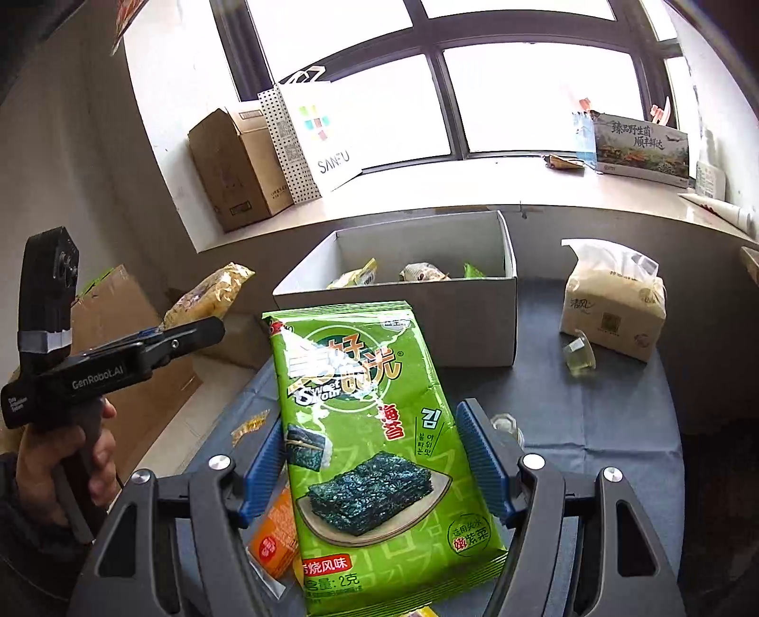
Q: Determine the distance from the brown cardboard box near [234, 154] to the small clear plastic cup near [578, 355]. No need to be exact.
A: 36 in
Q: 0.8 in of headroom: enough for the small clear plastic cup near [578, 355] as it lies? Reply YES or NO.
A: NO
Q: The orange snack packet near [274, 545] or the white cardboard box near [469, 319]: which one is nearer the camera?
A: The orange snack packet
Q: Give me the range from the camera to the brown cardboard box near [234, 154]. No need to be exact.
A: 26 in
